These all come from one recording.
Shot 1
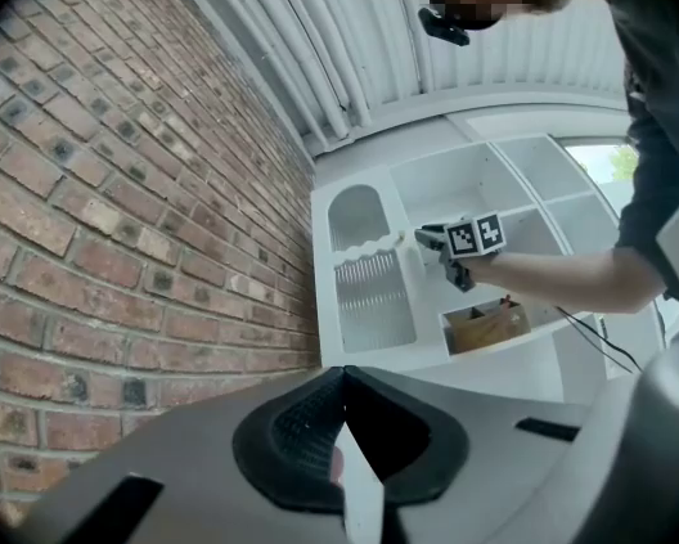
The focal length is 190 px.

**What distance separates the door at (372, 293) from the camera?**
70.9 centimetres

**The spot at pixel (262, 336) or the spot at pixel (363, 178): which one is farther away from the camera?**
the spot at pixel (363, 178)

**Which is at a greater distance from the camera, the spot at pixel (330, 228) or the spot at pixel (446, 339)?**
the spot at pixel (330, 228)

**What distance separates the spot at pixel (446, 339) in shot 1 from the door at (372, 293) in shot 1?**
33.2 centimetres

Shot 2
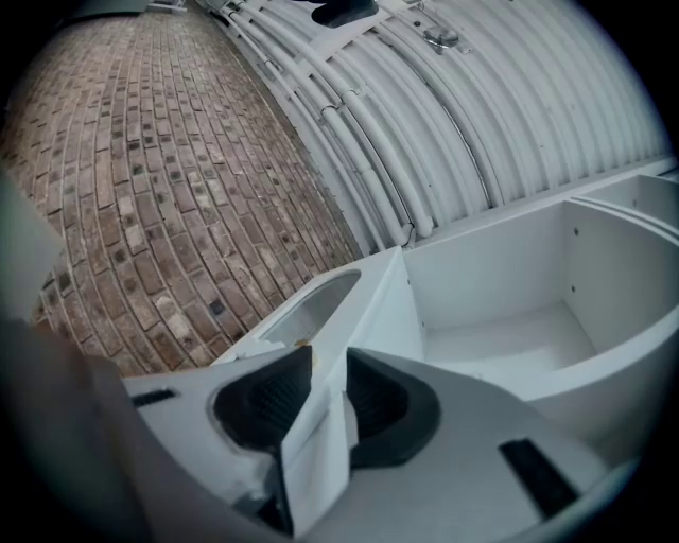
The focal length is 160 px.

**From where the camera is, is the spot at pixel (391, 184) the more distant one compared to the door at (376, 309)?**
yep

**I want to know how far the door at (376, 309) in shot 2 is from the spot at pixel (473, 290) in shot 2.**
29.9 centimetres

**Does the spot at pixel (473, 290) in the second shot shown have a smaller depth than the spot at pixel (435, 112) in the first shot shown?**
yep

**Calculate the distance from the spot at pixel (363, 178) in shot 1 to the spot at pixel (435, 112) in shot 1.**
112.1 centimetres

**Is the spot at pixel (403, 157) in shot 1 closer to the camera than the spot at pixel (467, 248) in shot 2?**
nope

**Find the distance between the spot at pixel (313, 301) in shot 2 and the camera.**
42.8 centimetres

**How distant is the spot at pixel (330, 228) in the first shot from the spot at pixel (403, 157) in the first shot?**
88.1 centimetres

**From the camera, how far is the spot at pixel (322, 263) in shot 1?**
56.9 centimetres

